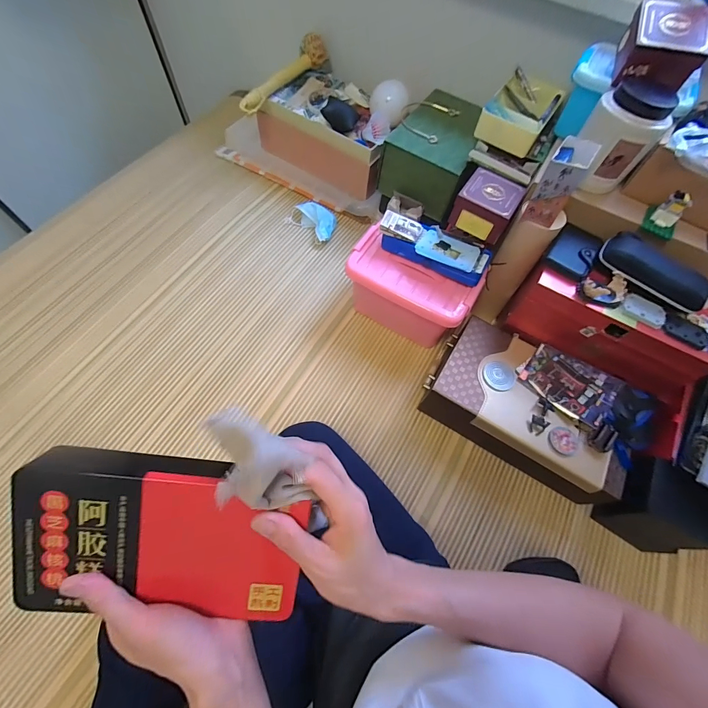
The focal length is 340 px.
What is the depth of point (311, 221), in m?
0.883
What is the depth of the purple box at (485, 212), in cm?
65.0
